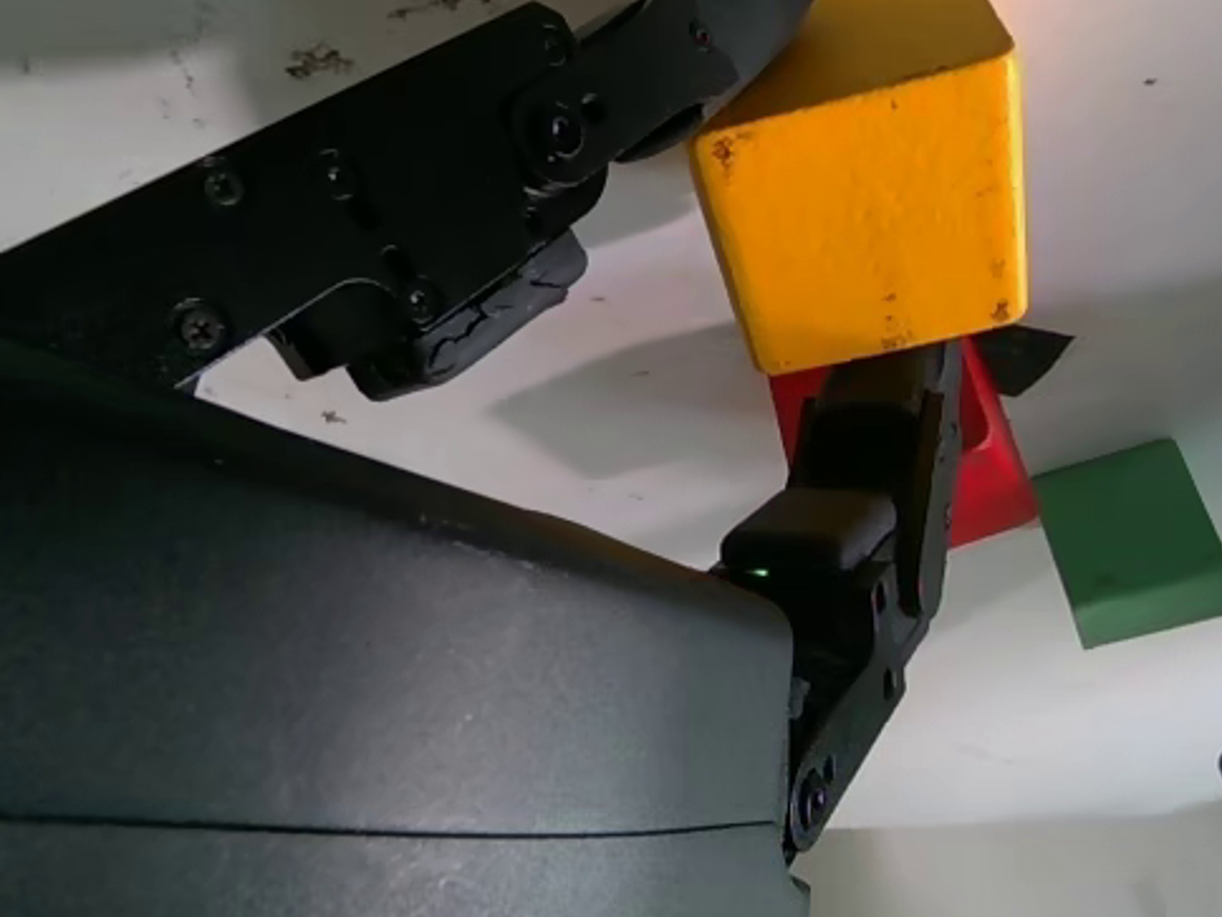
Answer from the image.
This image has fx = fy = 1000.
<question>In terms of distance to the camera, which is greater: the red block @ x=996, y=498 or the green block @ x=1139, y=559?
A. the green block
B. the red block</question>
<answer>A.</answer>
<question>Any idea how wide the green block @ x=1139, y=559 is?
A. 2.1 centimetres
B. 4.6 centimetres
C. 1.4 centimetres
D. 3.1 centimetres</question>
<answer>B.</answer>
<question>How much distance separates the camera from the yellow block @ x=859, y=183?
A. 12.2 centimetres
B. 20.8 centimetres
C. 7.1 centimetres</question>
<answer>A.</answer>
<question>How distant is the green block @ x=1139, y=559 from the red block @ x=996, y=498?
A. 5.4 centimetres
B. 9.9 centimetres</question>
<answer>B.</answer>
